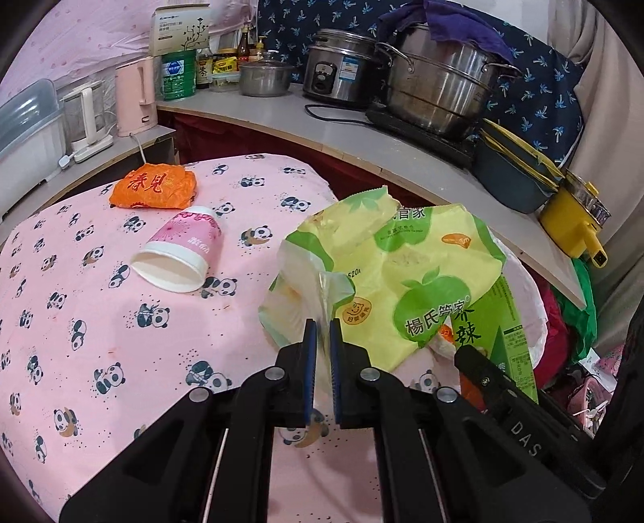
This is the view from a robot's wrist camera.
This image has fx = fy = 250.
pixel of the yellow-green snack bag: column 403, row 282
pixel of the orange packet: column 155, row 187
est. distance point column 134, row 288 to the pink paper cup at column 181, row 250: 0.078 m.
